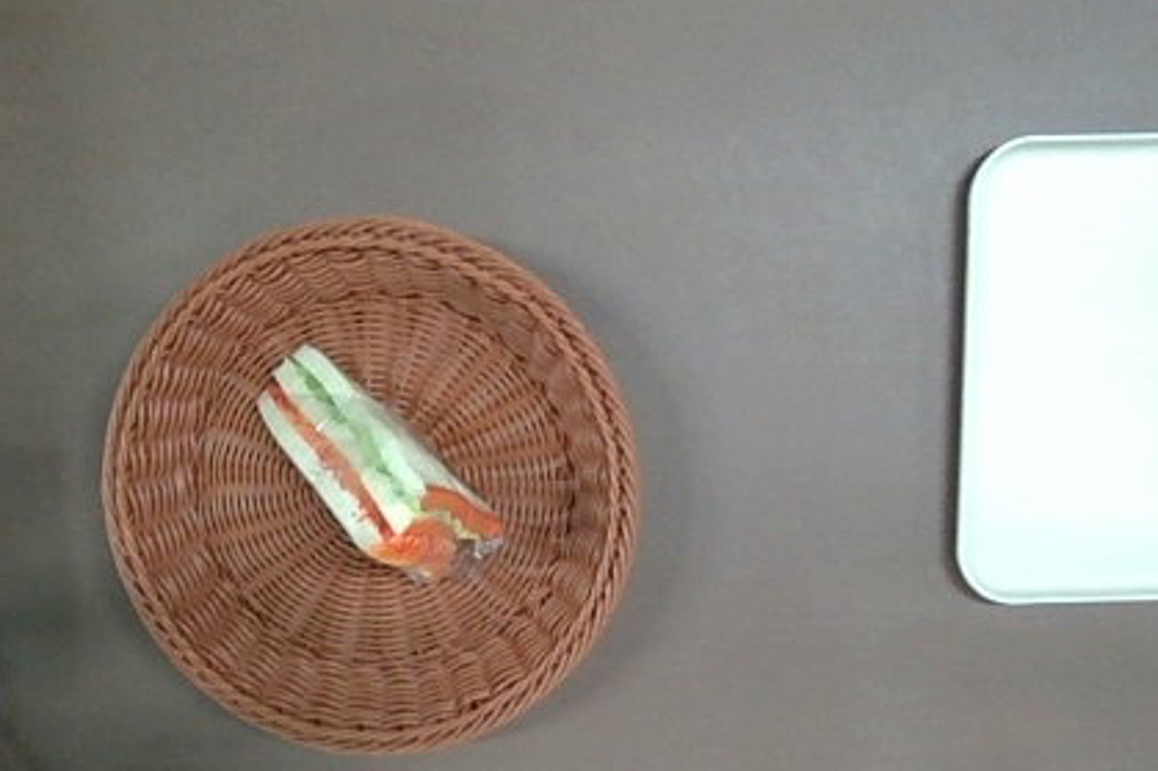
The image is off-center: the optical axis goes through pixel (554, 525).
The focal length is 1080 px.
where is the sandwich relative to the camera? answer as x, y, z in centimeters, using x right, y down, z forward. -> (-8.6, -3.2, 52.8)
